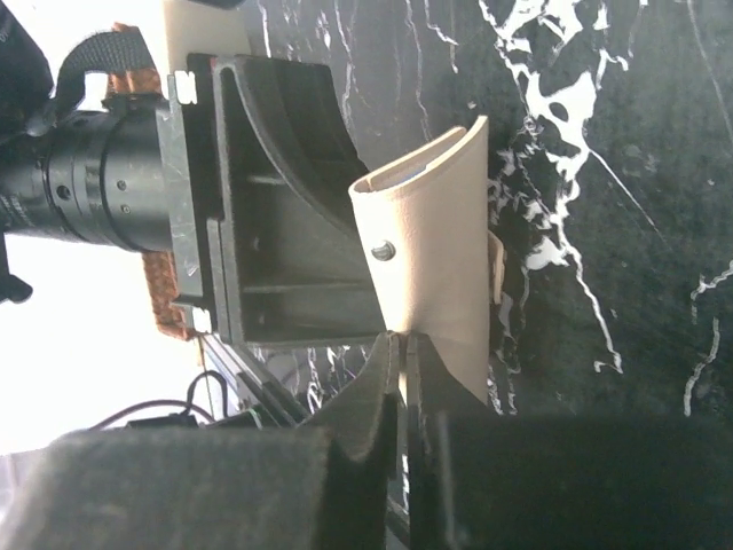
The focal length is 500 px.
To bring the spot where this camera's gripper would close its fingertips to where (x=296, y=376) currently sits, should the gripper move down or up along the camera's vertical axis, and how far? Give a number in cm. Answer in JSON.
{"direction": "down", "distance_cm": 7.0}

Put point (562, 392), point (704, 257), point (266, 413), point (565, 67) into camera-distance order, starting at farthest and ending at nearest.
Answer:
point (266, 413) → point (562, 392) → point (565, 67) → point (704, 257)

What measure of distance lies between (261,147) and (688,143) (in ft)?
0.430

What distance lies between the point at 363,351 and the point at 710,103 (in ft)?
0.781

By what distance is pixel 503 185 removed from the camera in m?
0.188

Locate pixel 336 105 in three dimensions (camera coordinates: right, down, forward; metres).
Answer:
(-0.012, -0.071, 0.212)

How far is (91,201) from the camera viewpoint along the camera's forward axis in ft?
0.651

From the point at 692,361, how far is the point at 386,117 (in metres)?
0.175

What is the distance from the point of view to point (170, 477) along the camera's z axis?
1.28 inches

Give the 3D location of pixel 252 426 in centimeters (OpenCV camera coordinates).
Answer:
(-11.8, 15.9, 53.1)

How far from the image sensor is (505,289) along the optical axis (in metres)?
0.197

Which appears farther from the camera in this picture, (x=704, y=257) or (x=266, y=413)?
(x=266, y=413)

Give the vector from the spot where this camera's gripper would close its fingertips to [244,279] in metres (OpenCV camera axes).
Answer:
(-0.048, -0.018, 0.029)

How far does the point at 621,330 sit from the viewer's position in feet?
0.507

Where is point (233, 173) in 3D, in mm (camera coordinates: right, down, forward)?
(-42, -33, 164)

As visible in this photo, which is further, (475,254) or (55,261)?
(55,261)

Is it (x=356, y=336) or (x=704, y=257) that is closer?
(x=704, y=257)

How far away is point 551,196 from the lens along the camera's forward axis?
6.67 inches

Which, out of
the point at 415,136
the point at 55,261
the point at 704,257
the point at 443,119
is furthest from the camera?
the point at 55,261

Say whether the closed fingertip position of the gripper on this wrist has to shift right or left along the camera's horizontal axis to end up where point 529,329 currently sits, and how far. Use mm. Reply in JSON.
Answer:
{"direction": "right", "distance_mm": 58}

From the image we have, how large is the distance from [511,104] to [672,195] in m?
0.069

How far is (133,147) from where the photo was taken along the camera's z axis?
19.3 centimetres

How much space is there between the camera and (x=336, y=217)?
0.167 meters

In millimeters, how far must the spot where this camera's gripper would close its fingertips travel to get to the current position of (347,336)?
41

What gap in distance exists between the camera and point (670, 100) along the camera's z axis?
0.128m

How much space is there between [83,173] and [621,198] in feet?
0.629

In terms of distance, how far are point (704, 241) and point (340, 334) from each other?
123 millimetres
